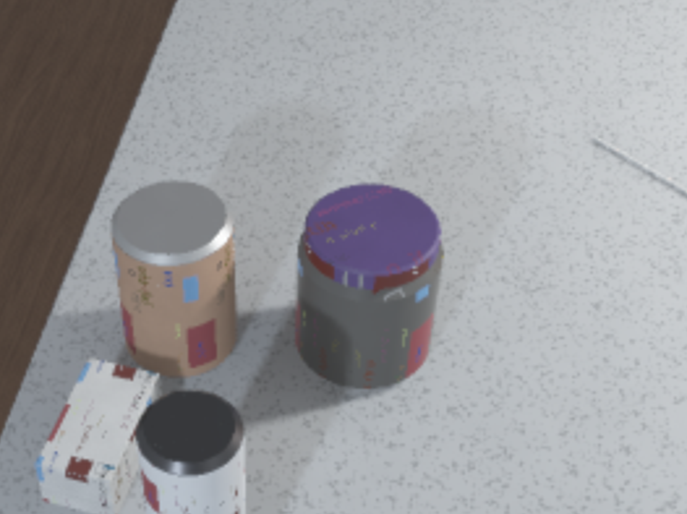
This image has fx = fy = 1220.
### At what distance from the camera does the point at (319, 350) appear? Tell me briefly.
Maybe 76.5cm.

### What depth does the camera see the can at pixel (176, 277) at? Tell me briefly.
It's roughly 71.4cm from the lens.

### Next: the point at (583, 366) or the point at (56, 444), which is closer to the camera? Tell me briefly.
Closer: the point at (56, 444)

